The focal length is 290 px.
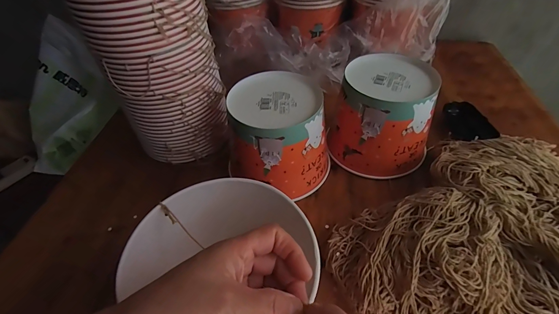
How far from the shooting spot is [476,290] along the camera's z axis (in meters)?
0.287

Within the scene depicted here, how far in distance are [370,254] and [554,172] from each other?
10.56 inches

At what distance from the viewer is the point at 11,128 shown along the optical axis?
767 mm

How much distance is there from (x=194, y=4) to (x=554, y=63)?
0.880m

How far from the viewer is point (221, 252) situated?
200 millimetres

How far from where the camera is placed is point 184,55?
14.94 inches

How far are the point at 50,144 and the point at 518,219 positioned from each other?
3.147ft

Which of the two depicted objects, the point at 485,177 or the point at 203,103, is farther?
the point at 203,103

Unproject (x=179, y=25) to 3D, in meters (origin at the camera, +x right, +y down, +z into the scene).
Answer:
(-0.121, -0.160, 0.353)

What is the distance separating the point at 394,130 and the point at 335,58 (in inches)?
9.39

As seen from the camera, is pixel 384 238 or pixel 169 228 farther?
pixel 384 238

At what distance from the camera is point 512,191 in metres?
0.354

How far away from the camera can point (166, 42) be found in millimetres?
351

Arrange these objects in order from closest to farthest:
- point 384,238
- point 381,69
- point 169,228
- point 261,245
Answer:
point 261,245 → point 169,228 → point 384,238 → point 381,69

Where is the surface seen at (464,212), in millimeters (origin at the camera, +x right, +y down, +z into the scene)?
(211, 64, 334)

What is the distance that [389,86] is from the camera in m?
0.409

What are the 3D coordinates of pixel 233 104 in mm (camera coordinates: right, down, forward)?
(-61, -69, 383)

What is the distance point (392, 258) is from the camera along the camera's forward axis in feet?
1.068

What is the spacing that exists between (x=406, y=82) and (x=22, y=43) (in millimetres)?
1431

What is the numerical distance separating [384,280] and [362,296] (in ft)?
0.097

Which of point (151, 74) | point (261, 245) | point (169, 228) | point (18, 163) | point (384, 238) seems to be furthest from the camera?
point (18, 163)

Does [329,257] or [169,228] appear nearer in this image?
[169,228]

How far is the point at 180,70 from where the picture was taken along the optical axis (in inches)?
15.24
